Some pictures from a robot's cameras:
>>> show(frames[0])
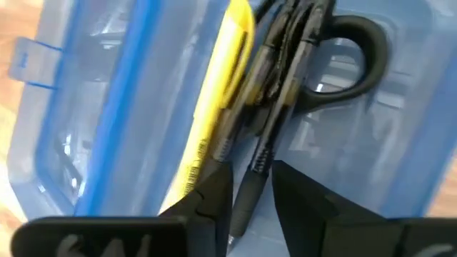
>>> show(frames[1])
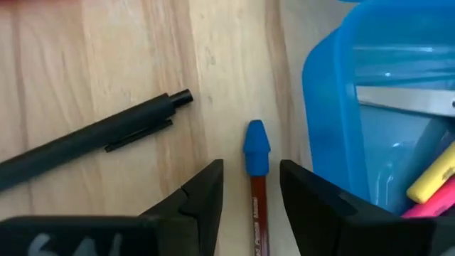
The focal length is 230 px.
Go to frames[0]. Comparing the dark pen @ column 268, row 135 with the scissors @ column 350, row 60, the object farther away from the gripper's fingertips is the scissors.
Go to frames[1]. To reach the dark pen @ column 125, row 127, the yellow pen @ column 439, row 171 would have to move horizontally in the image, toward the left.
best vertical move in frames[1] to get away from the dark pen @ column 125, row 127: down
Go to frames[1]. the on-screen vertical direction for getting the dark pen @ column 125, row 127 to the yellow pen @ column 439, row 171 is down
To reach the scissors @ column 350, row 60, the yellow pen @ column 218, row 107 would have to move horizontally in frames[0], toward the right.
